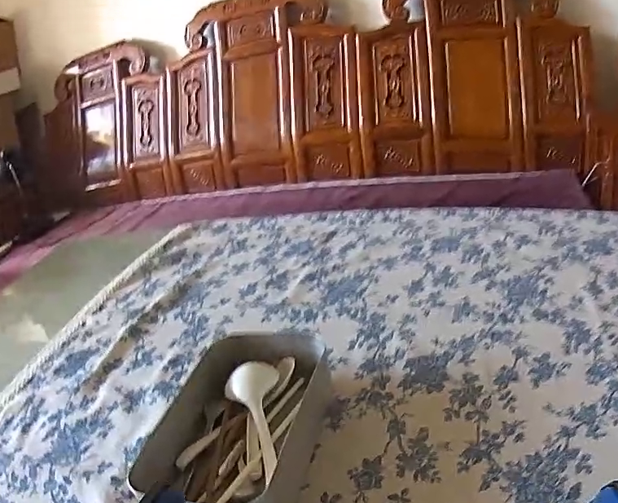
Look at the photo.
**Question:** For this photo, is the spot at pixel column 449, row 360 or the spot at pixel column 102, row 146 closer to the camera? Use a full sentence.
**Answer:** Looking at the spot at pixel column 449, row 360 and the spot at pixel column 102, row 146, the camera sits closer to the spot at pixel column 449, row 360.

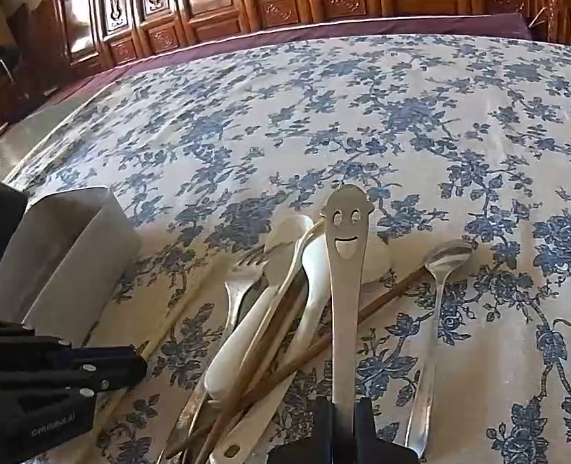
**Question:** For this photo, is the spot at pixel column 26, row 421 or the spot at pixel column 208, row 255 closer to the camera? Use a full sentence.
**Answer:** Looking at the spot at pixel column 26, row 421 and the spot at pixel column 208, row 255, the camera sits closer to the spot at pixel column 26, row 421.

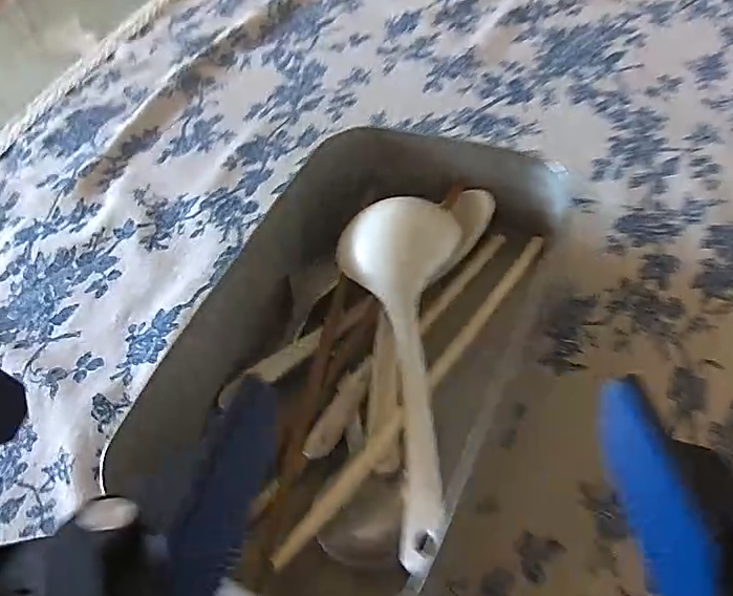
**Question:** For this photo, is the spot at pixel column 543, row 228 or the spot at pixel column 95, row 221 closer to the camera? Use a full sentence.
**Answer:** Looking at the spot at pixel column 543, row 228 and the spot at pixel column 95, row 221, the camera sits closer to the spot at pixel column 543, row 228.

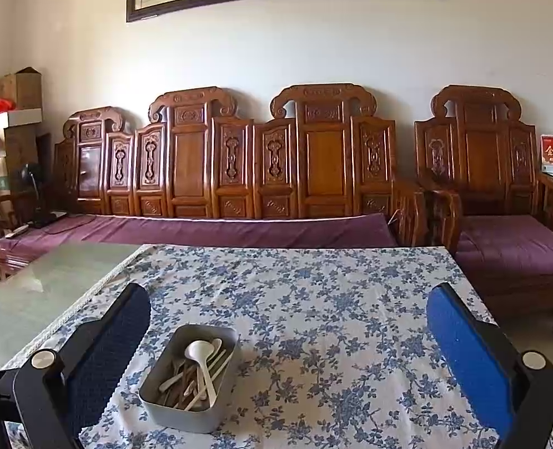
**Question:** For this photo, is the spot at pixel column 523, row 149 or the spot at pixel column 160, row 402 closer to the camera? Use a full sentence.
**Answer:** Looking at the spot at pixel column 523, row 149 and the spot at pixel column 160, row 402, the camera sits closer to the spot at pixel column 160, row 402.

